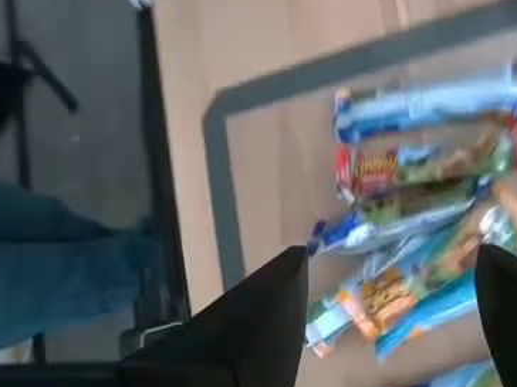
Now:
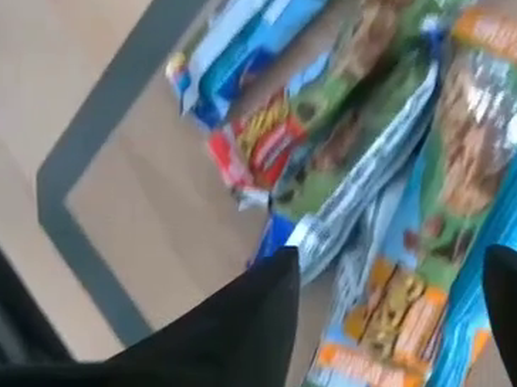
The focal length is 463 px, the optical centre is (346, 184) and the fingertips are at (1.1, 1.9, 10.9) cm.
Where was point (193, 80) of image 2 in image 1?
[350, 114]
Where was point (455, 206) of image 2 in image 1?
[444, 267]
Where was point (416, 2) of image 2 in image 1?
[486, 162]
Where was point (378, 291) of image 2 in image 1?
[386, 282]
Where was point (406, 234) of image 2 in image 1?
[414, 265]
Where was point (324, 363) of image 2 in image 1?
[338, 298]
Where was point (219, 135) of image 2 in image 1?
[346, 150]
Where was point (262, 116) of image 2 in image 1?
[378, 161]
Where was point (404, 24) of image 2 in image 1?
[473, 168]
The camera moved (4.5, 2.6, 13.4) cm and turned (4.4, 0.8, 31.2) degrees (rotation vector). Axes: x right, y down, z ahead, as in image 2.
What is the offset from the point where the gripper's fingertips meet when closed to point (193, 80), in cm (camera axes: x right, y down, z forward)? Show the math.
In image 1: (350, 114)
Lens distortion: small
Corrected for the turn = (350, 114) rotated by (-4.4, -0.8, -31.2) degrees = (317, 158)
Disparity in x = 317 - 193 = 124 px
Pixels from centre = 317 - 346 = -29 px
Depth = (focal length × move right - pixels from centre × move ahead) / disparity = (463 × 4.5 - (-29) × 13.4) / 124 = (2083.5 - (-388.6)) / 124 = 2472.1 / 124 = 19.9 cm
Right of the camera = (x - centre x) × depth / focal length = (193 - 346) × 19.9 / 463 = -6.6 cm
Down from the camera = (y - centre y) × depth / focal length = (80 - 184) × 19.9 / 463 = -4.5 cm
Offset = (right, down, depth) - fingertips = (-6.6, -4.5, 19.9) - (1.1, 1.9, 10.9) = (-7.7, -6.4, 9.0) cm
Would the fingertips close on that exact spot? no
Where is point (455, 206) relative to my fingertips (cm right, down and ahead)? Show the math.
In image 1: (444, 267)
Lens distortion: small
Corrected for the turn = (444, 267) rotated by (-4.4, -0.8, -31.2) degrees = (477, 240)
Disparity in y = 240 - 206 = 34 px
Pixels from centre = 240 - 184 = 56 px
Depth = (focal length × move down - pixels from centre × move ahead) / disparity = (463 × 2.6 - 56 × 13.4) / 34 = (1203.8 - 750.4) / 34 = 453.4 / 34 = 13.3 cm
Right of the camera = (x - centre x) × depth / focal length = (455 - 346) × 13.3 / 463 = 3.1 cm
Down from the camera = (y - centre y) × depth / focal length = (206 - 184) × 13.3 / 463 = 0.6 cm
Offset = (right, down, depth) - fingertips = (3.1, 0.6, 13.3) - (1.1, 1.9, 10.9) = (2.0, -1.3, 2.4) cm
Would the fingertips close on that exact spot? no
